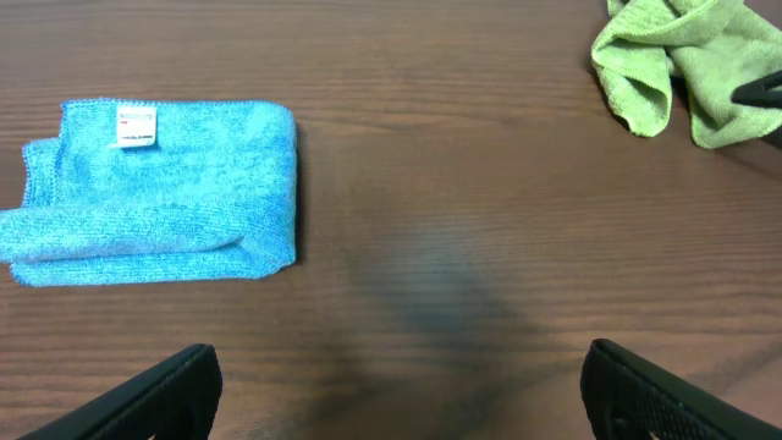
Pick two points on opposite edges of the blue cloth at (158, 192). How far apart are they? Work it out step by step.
Physical size ≈ 16.1 cm
Endpoints: (26, 192), (295, 192)
Size in the image = 295 − 26 = 269 px
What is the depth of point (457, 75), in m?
0.347
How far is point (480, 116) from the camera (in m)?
0.315
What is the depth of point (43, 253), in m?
0.201
